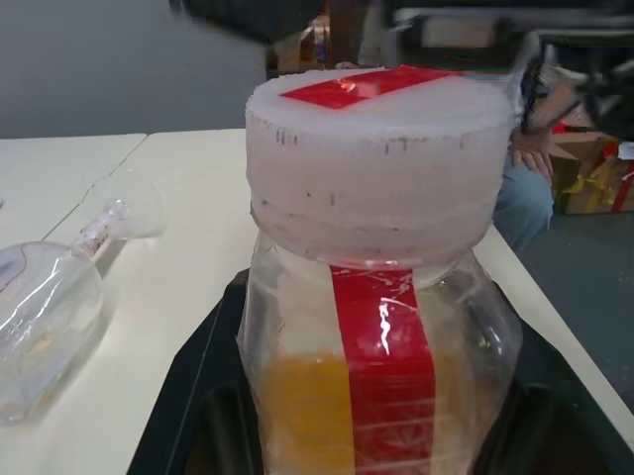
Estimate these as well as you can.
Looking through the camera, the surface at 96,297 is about 24.6 centimeters away.
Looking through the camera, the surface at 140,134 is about 57.8 centimeters away.
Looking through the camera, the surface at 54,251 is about 23.9 centimeters away.
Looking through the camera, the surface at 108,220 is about 32.4 centimeters away.
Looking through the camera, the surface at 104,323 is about 25.0 centimeters away.
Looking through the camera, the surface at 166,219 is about 35.6 centimeters away.
